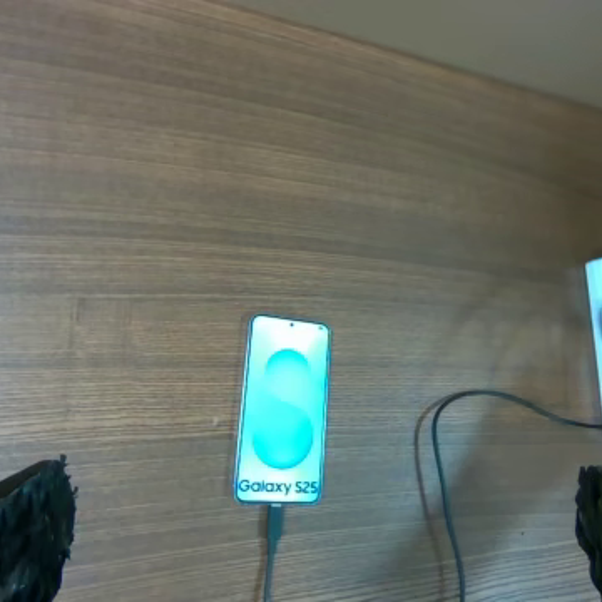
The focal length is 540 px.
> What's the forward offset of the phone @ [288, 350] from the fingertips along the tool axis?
314 millimeters.
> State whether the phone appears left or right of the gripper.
Left.
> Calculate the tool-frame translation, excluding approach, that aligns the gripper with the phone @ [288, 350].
Left: 39 millimeters, down: 160 millimeters.
